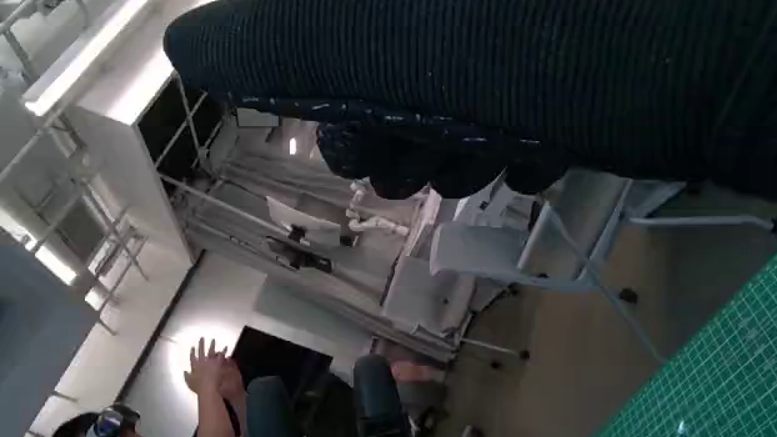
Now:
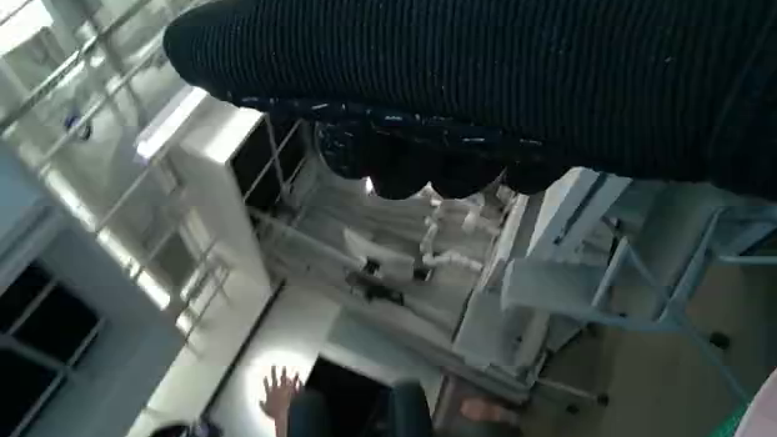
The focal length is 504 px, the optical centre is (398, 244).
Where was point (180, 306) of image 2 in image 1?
[89, 281]
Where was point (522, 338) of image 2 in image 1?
[449, 301]
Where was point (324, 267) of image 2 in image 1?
[247, 236]
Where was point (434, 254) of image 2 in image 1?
[360, 219]
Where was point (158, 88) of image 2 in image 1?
[45, 38]
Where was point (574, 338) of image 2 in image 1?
[496, 299]
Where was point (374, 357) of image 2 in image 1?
[302, 325]
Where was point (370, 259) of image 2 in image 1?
[295, 226]
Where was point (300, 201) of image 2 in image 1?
[218, 166]
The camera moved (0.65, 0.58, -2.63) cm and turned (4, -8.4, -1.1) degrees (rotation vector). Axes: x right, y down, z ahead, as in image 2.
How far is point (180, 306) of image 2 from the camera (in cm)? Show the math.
Same point in image 1: (89, 281)
Lens distortion: small
Without the rotation = (89, 281) rotated by (-4, 8.4, 1.1) degrees = (180, 308)
Parallax in y = 308 - 306 = 2 px, too small to triangulate
Depth ≈ 413.5 cm
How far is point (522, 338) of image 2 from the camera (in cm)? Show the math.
Same point in image 1: (449, 301)
Lens distortion: small
Without the rotation = (449, 301) rotated by (-4, 8.4, 1.1) degrees = (525, 341)
Parallax in x = 525 - 522 = 3 px, too small to triangulate
Depth ≈ 317.2 cm
